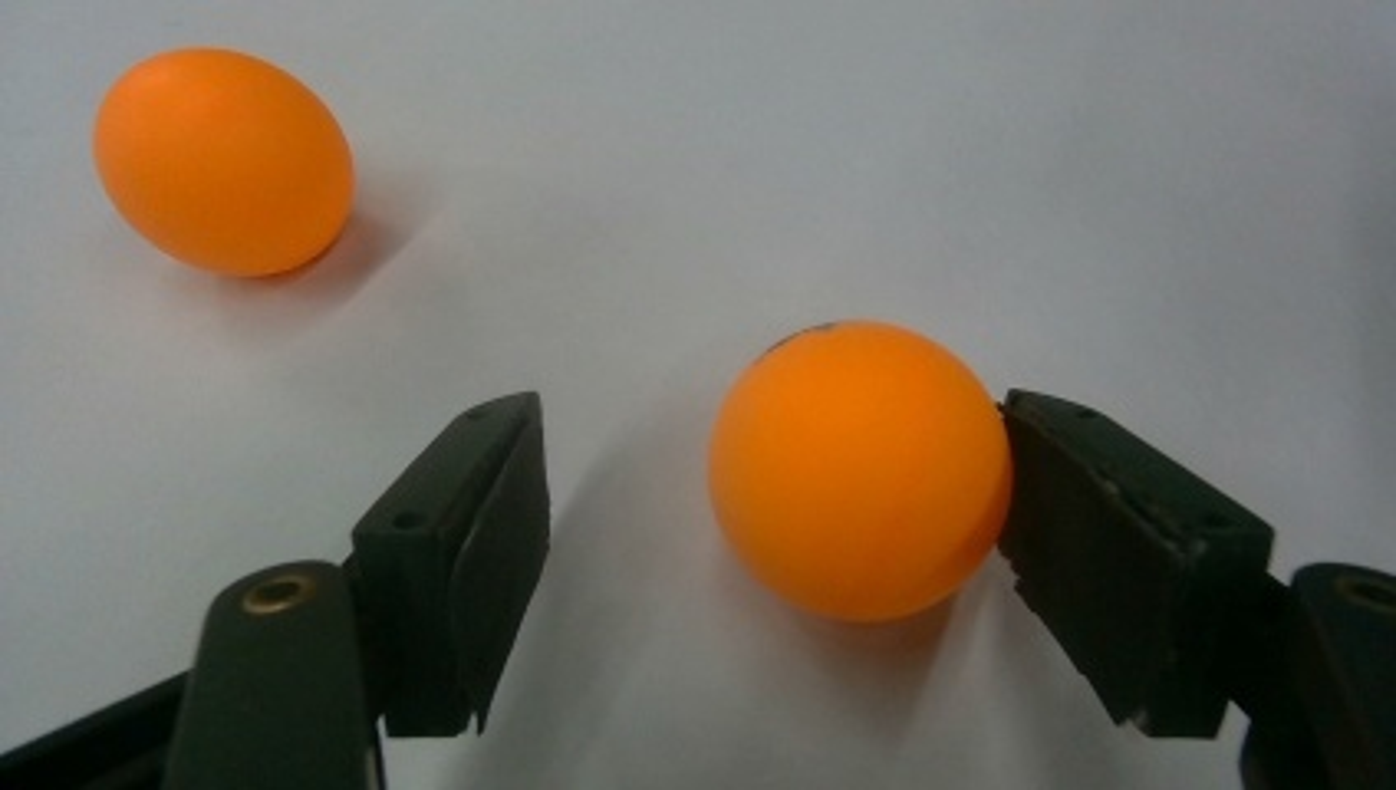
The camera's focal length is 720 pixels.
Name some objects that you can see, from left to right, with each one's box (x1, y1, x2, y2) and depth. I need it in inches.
1. orange ball: [92, 49, 356, 276]; 4.6 in
2. orange ball: [708, 323, 1011, 622]; 3.2 in

